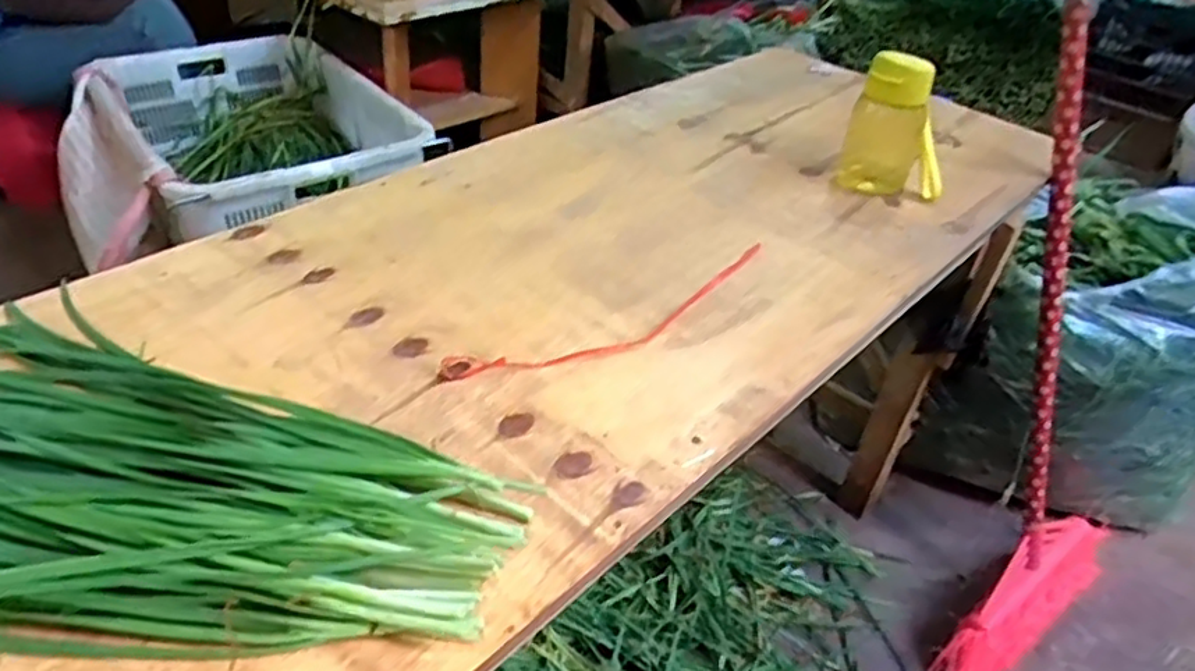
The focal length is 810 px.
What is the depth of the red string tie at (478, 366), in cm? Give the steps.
Endpoints: (437, 374), (753, 256)
Actual span ~ 26.1 cm
Span in the image = sqrt((753 - 437)**2 + (374 - 256)**2) = 337 px
Depth = focal length * actual span / span in the image = 810 * 26.1 / 337 = 62.7 cm
